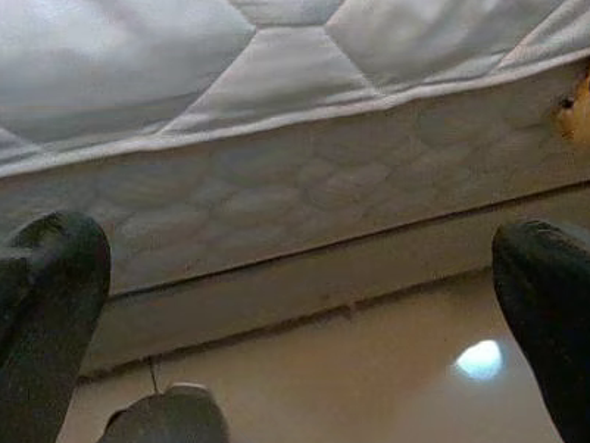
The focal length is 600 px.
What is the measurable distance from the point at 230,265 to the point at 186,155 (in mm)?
192

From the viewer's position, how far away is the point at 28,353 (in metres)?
0.067

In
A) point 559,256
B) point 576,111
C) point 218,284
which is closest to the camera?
point 559,256

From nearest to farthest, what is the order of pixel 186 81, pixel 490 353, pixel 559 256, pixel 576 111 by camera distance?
pixel 559 256
pixel 186 81
pixel 576 111
pixel 490 353

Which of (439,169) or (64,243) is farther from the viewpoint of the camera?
(439,169)

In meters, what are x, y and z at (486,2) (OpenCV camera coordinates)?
(0.106, -0.122, 0.332)

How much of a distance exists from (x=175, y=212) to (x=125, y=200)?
42 millimetres

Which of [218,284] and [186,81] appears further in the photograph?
[218,284]

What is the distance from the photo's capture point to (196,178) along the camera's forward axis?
14.49 inches

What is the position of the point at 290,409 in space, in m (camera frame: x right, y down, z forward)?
(-0.007, 0.223, 0.725)

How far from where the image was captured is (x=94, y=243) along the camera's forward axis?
9.4 cm

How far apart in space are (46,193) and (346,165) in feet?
0.650

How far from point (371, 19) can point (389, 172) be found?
153 millimetres

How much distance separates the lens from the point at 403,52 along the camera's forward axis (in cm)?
33.3

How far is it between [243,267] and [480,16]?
296 mm

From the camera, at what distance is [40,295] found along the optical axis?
70 mm

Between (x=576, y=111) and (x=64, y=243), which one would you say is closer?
(x=64, y=243)

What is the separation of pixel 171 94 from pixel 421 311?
0.568m

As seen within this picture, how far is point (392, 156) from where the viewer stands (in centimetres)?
42.3

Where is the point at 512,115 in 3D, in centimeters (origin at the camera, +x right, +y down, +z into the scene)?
(15.2, -7.5, 42.6)

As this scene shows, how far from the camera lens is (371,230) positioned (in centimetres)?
54.5

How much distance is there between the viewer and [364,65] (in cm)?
33.0

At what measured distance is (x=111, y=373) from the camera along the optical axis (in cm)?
71.2
